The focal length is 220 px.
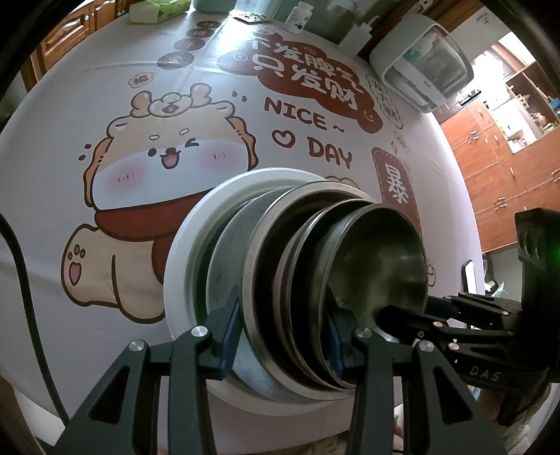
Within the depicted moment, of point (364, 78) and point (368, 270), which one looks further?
point (364, 78)

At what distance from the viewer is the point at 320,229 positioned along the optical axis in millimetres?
105

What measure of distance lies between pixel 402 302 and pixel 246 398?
14.0 cm

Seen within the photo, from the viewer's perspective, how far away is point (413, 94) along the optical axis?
444mm

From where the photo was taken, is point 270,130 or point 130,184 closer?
point 130,184

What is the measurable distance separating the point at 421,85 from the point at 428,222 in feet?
1.443

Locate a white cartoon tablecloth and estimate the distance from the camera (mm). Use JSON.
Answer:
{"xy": [174, 147], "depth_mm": 180}

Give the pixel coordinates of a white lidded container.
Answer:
(424, 73)

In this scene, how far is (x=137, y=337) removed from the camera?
12.8cm

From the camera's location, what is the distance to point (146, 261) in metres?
0.148

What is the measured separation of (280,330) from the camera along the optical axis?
3.77 inches

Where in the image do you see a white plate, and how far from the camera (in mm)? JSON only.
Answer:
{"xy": [185, 245], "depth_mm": 144}

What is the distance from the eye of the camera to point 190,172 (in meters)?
0.181

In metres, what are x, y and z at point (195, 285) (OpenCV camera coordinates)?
(-0.058, 0.033, 0.141)

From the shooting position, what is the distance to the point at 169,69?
0.202m

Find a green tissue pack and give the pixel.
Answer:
(153, 11)

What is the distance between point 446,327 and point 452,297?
2.65 inches

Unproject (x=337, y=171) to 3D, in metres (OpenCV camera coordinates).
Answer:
(0.074, -0.082, 0.252)

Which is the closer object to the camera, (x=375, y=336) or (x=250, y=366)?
(x=375, y=336)

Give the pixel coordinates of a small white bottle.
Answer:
(298, 17)

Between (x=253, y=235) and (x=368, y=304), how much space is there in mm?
104

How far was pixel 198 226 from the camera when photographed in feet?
0.495

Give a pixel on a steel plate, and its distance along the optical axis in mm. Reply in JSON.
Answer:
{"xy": [224, 276], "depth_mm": 124}
